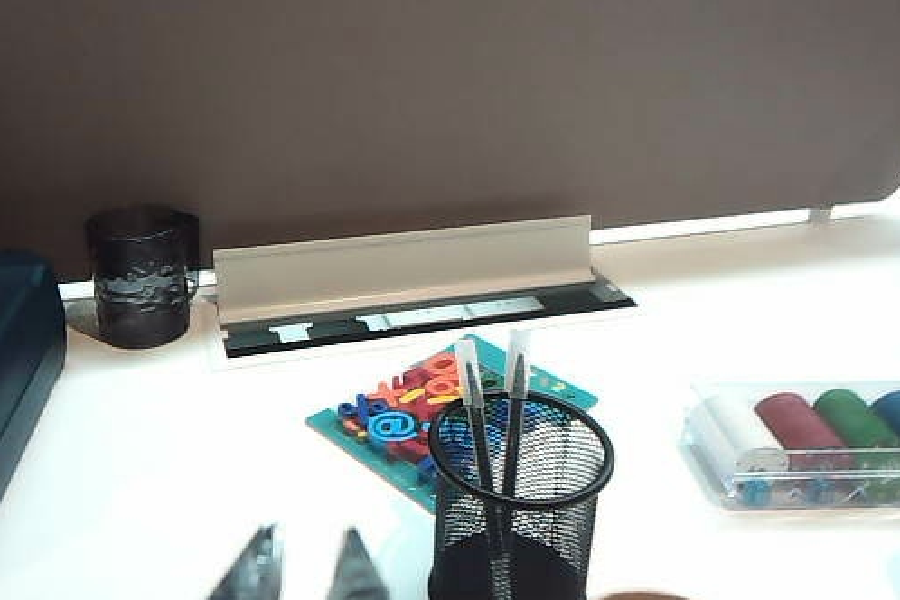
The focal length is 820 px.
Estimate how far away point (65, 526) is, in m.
0.48
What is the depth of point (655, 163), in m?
0.85
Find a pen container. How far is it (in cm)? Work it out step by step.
Location: (515, 521)
Edge pixels: (433, 501), (594, 537)
Span in pixels = √((594 - 433)² + (537 - 501)²) = 165 px
Physical span ≈ 7.8 cm
Distance = focal length · physical span / span in pixels = 820 · 7.8 / 165 = 38.8 cm
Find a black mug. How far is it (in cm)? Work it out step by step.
Location: (141, 273)
Edge pixels: (141, 206), (141, 347)
Span in pixels = 347 - 206 = 141 px
Physical span ≈ 11.8 cm
Distance = focal length · physical span / span in pixels = 820 · 11.8 / 141 = 68.6 cm
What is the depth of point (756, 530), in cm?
48.5
